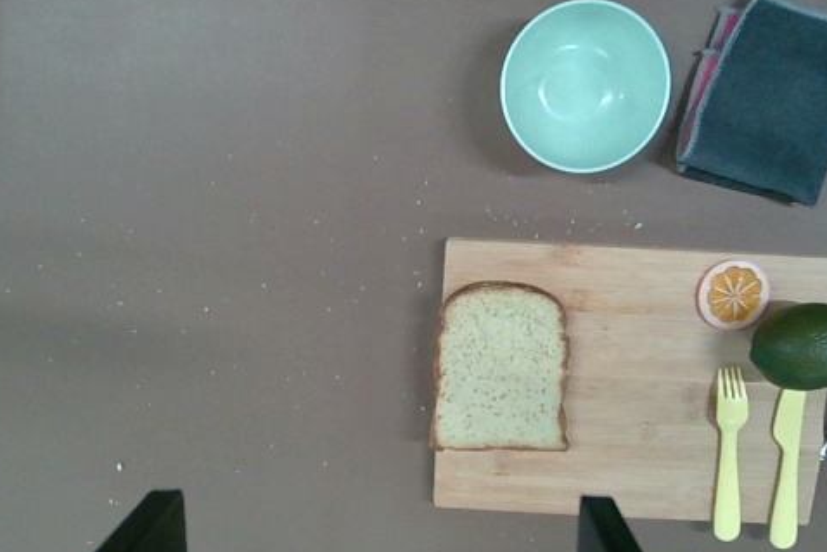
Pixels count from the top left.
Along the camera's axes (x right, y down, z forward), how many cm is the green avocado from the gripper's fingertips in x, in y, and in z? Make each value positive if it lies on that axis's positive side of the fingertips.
28.7, -0.2, 32.2
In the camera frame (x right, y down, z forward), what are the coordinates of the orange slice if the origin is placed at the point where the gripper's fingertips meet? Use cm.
25.2, -3.8, 37.0
